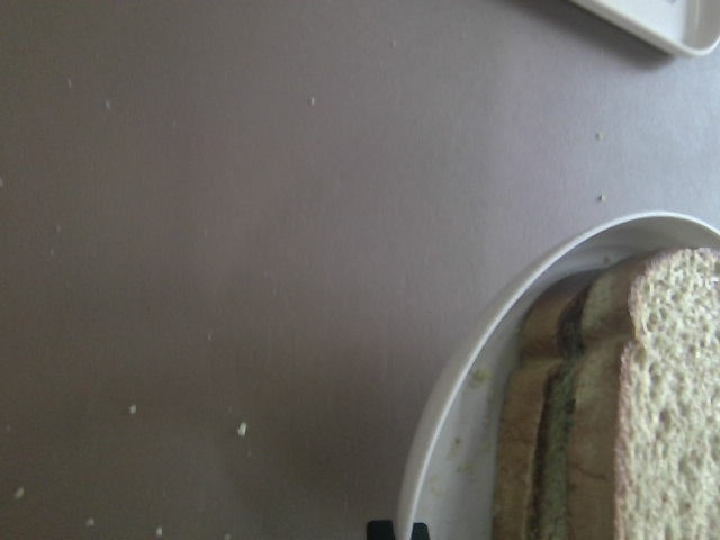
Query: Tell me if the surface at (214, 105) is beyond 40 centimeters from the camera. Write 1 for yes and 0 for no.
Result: 0
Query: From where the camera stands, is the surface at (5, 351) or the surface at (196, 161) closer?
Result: The surface at (5, 351)
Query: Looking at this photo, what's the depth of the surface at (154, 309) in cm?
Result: ~18.1 centimeters
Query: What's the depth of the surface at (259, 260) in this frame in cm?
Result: ~19.6 centimeters
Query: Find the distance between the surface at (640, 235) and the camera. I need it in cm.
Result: ~19.7 centimeters
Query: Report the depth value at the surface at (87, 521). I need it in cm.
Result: ~17.0 centimeters
